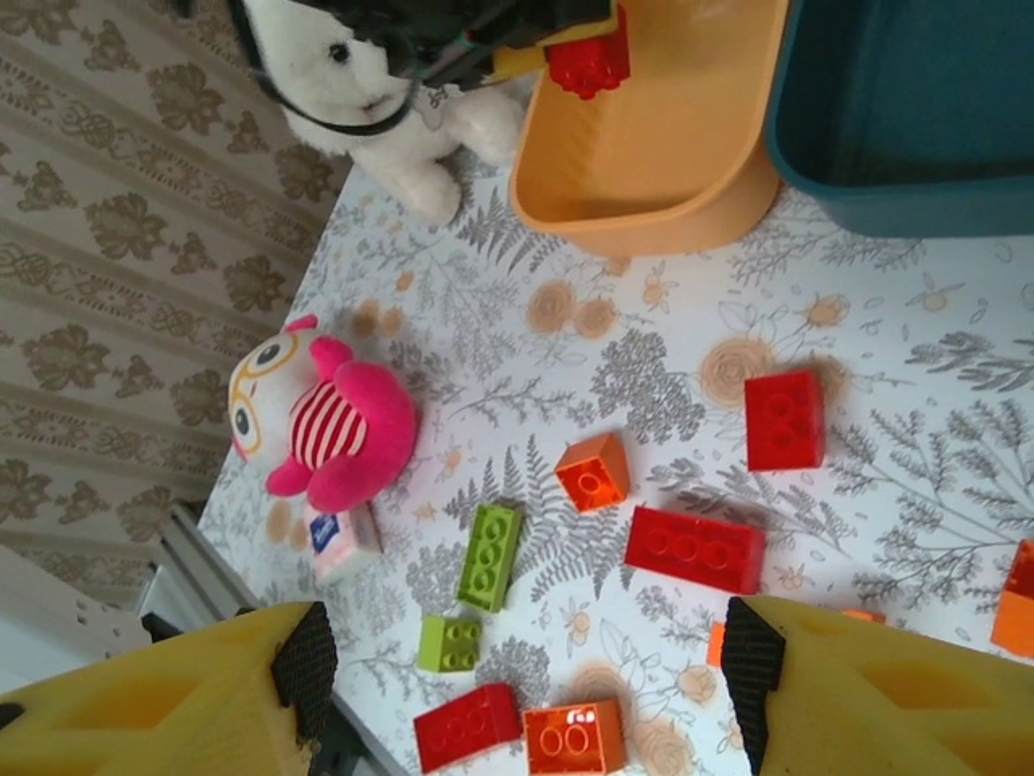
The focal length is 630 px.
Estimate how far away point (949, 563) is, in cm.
26.2
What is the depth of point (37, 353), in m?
0.591
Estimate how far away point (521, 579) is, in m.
0.394
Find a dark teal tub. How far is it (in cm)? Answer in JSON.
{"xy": [899, 122], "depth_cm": 32.6}
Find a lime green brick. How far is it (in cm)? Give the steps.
Position in the image: (446, 637)
Edges: (420, 642), (476, 647)
Apparent span = sqrt((476 - 420)**2 + (647 - 642)**2) = 56 px
Physical span ~ 3.6 cm
Depth = focal length * physical span / apparent span = 630 * 3.6 / 56 = 40.5 cm
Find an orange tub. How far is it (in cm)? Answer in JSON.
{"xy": [655, 165], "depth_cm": 41.9}
